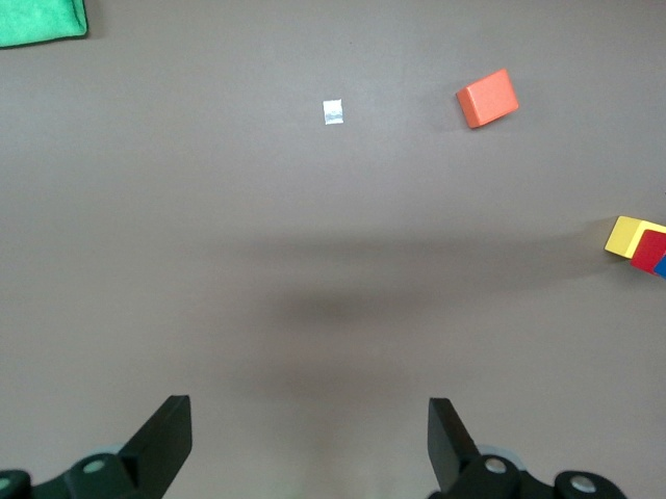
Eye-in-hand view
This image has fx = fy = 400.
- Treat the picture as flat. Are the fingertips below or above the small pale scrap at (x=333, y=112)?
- Below.
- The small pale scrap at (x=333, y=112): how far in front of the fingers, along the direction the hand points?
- 15.3in.
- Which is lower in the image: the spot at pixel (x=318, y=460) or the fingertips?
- The spot at pixel (x=318, y=460).
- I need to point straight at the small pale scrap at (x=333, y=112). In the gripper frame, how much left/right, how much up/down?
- 0.2in to the right and 8.5in up.
